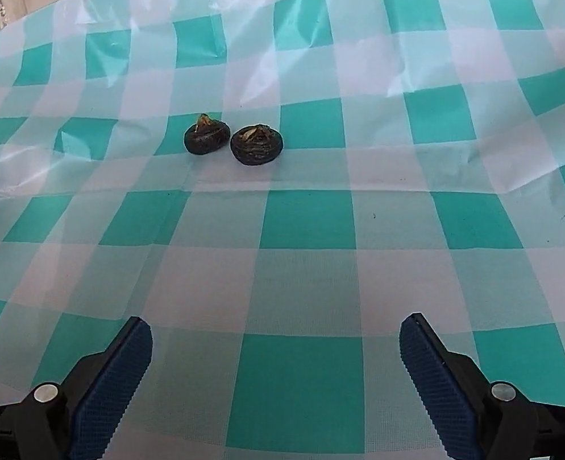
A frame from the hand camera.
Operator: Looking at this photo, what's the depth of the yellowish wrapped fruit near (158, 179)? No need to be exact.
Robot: No yellowish wrapped fruit in view, so I can't say.
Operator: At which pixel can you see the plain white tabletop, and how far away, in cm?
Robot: This photo doesn't show any plain white tabletop.
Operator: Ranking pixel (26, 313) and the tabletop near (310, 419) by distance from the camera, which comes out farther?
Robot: Pixel (26, 313) lies farther out.
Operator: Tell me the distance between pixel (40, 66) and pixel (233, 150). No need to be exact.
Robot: 30 centimeters or so.
